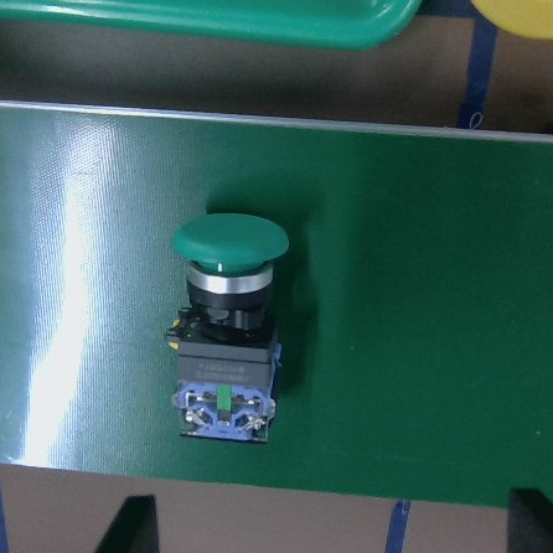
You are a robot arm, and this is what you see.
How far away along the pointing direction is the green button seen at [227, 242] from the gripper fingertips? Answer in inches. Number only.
1.4

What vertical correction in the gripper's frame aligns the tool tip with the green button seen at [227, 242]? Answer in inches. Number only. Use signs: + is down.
-2.8

